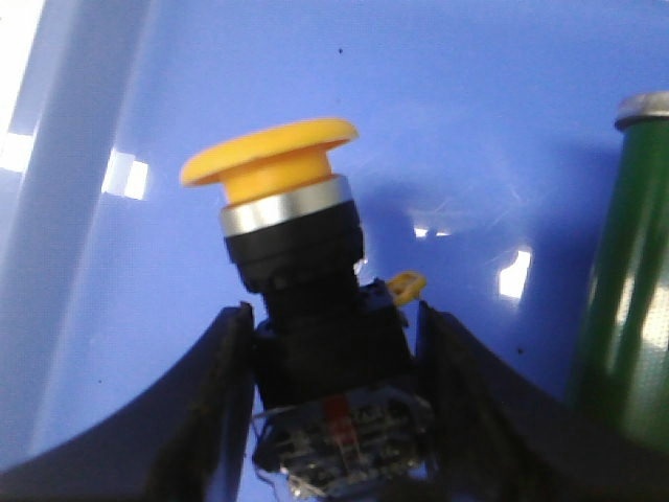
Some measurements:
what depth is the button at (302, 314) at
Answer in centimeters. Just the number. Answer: 10.8
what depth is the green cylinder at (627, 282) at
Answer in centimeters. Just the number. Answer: 11.4
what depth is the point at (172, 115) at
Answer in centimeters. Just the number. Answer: 21.5
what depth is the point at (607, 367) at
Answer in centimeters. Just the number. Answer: 11.4
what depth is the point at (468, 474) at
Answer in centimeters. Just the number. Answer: 9.1
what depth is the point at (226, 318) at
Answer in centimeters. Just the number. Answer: 11.2
